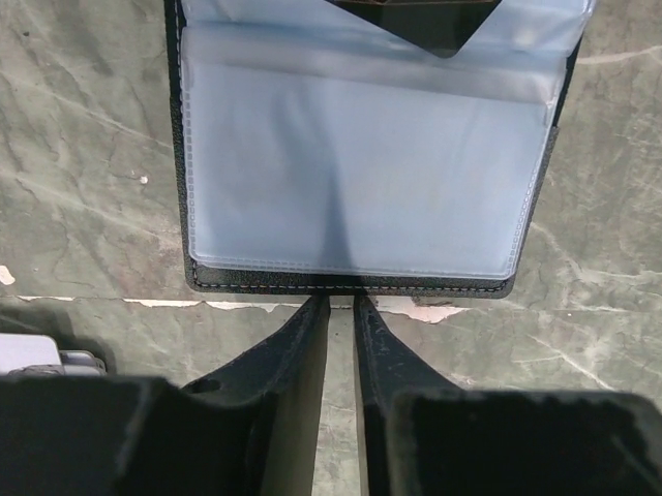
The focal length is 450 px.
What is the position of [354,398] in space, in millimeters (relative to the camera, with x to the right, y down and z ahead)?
(9, 59, 174)

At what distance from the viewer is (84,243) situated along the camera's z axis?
0.143 meters

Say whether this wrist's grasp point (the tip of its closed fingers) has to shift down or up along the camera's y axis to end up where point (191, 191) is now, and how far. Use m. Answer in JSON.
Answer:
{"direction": "up", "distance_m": 0.033}

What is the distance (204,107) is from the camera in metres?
0.110

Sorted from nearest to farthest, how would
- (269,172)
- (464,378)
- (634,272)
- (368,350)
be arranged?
(368,350) → (269,172) → (634,272) → (464,378)

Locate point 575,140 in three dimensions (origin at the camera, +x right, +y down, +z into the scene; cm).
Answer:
(7.1, -3.1, 12.5)

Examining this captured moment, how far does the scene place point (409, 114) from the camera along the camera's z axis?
111 millimetres

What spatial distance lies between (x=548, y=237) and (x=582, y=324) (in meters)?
0.041

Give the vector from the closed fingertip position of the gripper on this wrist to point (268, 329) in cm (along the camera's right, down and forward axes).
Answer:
(-2.5, 1.0, 0.9)

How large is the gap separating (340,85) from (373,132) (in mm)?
14

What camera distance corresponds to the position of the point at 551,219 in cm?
13.7

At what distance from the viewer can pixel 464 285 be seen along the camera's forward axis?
0.135 metres

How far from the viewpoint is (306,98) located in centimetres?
10.9

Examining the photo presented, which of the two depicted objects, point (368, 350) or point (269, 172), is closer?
point (368, 350)

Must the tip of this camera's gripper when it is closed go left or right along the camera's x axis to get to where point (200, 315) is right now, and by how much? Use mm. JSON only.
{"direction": "left", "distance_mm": 48}

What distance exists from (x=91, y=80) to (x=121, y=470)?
0.118 m

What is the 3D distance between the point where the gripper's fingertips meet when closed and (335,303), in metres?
0.003

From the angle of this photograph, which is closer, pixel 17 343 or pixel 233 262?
pixel 233 262

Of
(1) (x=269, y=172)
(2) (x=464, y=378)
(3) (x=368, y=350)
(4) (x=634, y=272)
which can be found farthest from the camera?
(2) (x=464, y=378)

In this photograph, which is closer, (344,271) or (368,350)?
(368,350)

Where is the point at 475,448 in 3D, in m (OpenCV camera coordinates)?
(0.010, 0.014, 0.030)

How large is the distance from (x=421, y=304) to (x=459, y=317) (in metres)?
0.015

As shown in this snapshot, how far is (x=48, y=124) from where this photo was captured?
12.6 centimetres

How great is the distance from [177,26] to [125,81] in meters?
0.024

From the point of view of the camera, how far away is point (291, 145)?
115mm

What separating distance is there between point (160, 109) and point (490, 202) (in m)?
0.094

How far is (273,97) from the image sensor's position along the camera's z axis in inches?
4.31
